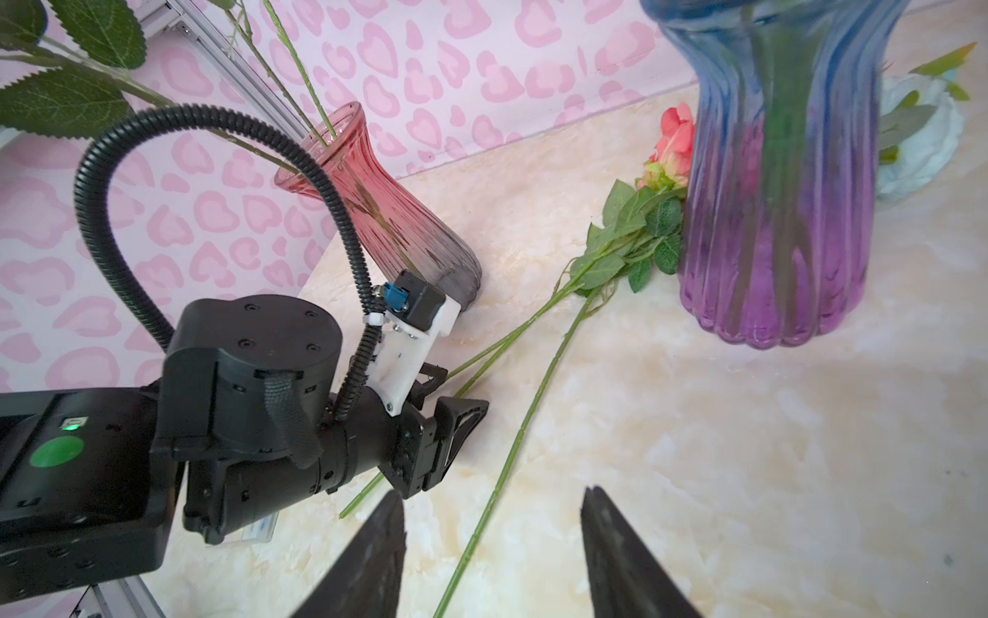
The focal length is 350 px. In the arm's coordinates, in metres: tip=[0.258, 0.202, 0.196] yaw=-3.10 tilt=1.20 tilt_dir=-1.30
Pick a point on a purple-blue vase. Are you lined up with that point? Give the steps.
Purple-blue vase: pixel (783, 58)
Going straight down, the gripper lands at: (631, 562)
Error right in the picture ≈ 0.121 m
Error up in the picture ≈ 0.119 m
Picture right, in the arm's axes = (cos(yaw), sin(yaw)) = (cos(-3.10), sin(-3.10)) = (-0.999, -0.042)
Picture up, in the arm's axes = (-sin(yaw), cos(yaw)) = (0.042, -0.999)
Move = error right · picture right + error up · picture up = 0.121 · (-0.999, -0.042) + 0.119 · (0.042, -0.999) = (-0.116, -0.124) m
New position = tip + move = (0.258, 0.202) + (-0.116, -0.124) = (0.142, 0.078) m
Distance to move = √((-0.116)² + (-0.124)²) = 0.170 m
Lined up (within 0.02 m)? 0.170 ≥ 0.02, so no
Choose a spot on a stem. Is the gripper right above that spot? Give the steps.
Stem: pixel (516, 445)
Going straight down, the gripper lands at: (631, 562)
Error right in the picture ≈ -0.074 m
Error up in the picture ≈ 0.081 m
Picture right, in the arm's axes = (cos(yaw), sin(yaw)) = (cos(-3.10), sin(-3.10)) = (-0.999, -0.042)
Picture up, in the arm's axes = (-sin(yaw), cos(yaw)) = (0.042, -0.999)
Move = error right · picture right + error up · picture up = -0.074 · (-0.999, -0.042) + 0.081 · (0.042, -0.999) = (0.077, -0.078) m
New position = tip + move = (0.258, 0.202) + (0.077, -0.078) = (0.335, 0.124) m
Distance to move = √(0.077² + (-0.078)²) = 0.110 m
Lined up (within 0.02 m)? 0.110 ≥ 0.02, so no
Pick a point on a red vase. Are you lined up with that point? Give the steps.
Red vase: pixel (406, 239)
Going straight down, the gripper lands at: (631, 562)
Error right in the picture ≈ -0.136 m
Error up in the picture ≈ 0.254 m
Picture right, in the arm's axes = (cos(yaw), sin(yaw)) = (cos(-3.10), sin(-3.10)) = (-0.999, -0.042)
Picture up, in the arm's axes = (-sin(yaw), cos(yaw)) = (0.042, -0.999)
Move = error right · picture right + error up · picture up = -0.136 · (-0.999, -0.042) + 0.254 · (0.042, -0.999) = (0.147, -0.248) m
New position = tip + move = (0.258, 0.202) + (0.147, -0.248) = (0.405, -0.046) m
Distance to move = √(0.147² + (-0.248)²) = 0.288 m
Lined up (within 0.02 m)? 0.288 ≥ 0.02, so no
